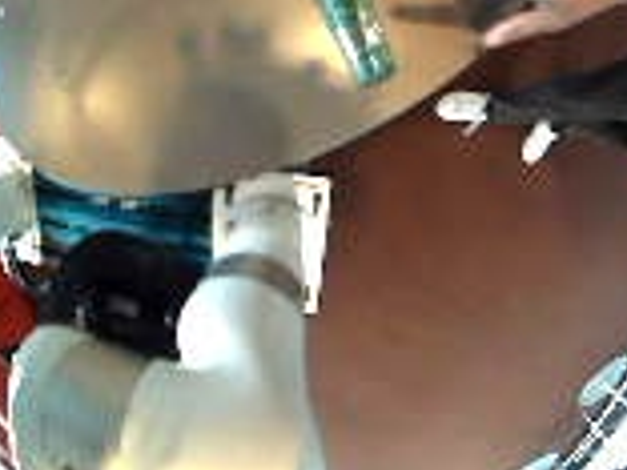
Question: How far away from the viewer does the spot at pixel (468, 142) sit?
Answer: about 0.993 m

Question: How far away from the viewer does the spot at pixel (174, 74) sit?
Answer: about 0.258 m

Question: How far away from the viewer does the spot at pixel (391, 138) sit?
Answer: about 1.014 m

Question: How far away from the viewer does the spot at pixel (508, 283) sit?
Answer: about 1.230 m

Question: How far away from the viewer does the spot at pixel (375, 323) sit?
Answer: about 1.329 m

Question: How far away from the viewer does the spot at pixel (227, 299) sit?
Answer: about 0.210 m

